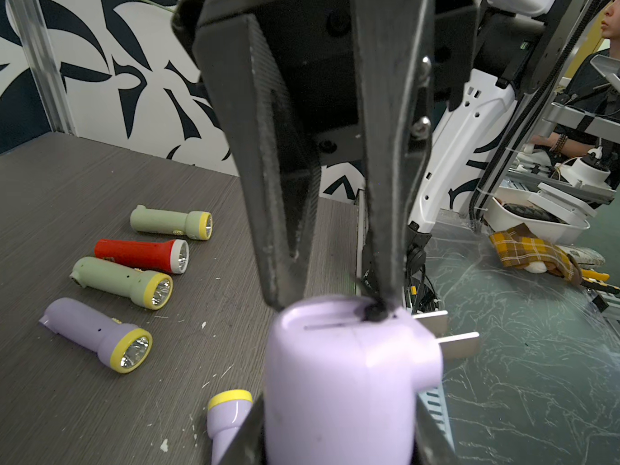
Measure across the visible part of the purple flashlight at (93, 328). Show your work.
Actual size ≈ 12.2 cm
Edge pixels: (50, 304), (144, 358)
Size in pixels = √((144 − 50)² + (358 − 304)²) = 108 px
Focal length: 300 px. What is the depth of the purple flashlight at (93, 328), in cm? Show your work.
Distance = focal length × actual size / size in pixels = 300 × 12.2 / 108 = 33.9 cm
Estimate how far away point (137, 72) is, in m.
0.664
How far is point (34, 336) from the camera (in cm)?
35.6
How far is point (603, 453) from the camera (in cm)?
40.3
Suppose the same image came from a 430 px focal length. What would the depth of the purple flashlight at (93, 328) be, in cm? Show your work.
Distance = focal length × actual size / size in pixels = 430 × 12.2 / 108 = 48.6 cm
